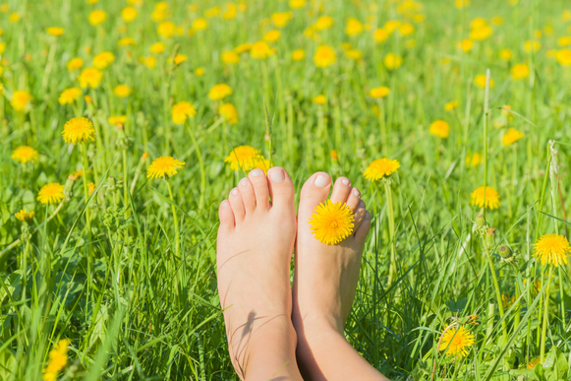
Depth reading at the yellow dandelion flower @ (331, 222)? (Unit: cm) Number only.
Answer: 93.1
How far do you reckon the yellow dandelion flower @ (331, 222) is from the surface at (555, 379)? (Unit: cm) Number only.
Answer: 27.6
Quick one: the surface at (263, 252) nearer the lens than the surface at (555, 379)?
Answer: No.
